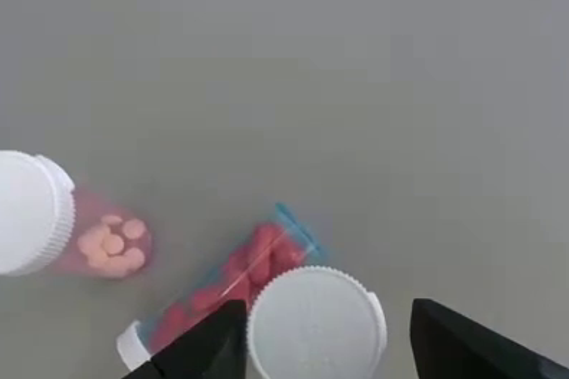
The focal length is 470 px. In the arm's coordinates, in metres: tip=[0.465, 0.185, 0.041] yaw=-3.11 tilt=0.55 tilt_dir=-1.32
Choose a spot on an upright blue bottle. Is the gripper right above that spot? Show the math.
Upright blue bottle: pixel (314, 332)
Spot straight below the gripper: (341, 326)
Gap right in the picture ≈ -0.004 m
Gap up in the picture ≈ -0.002 m
Picture right, in the arm's axes = (cos(yaw), sin(yaw)) = (cos(-3.11), sin(-3.11)) = (-1.000, -0.032)
Picture up, in the arm's axes = (-sin(yaw), cos(yaw)) = (0.032, -1.000)
Move = gap right · picture right + gap up · picture up = -0.004 · (-1.000, -0.032) + (-0.002) · (0.032, -1.000) = (0.004, 0.002) m
Goal = tip + move = (0.465, 0.185) + (0.004, 0.002) = (0.469, 0.187) m
Length of the move = √(0.004² + 0.002²) = 0.004 m
Lined up (within 0.02 m)? 0.004 < 0.02, so yes
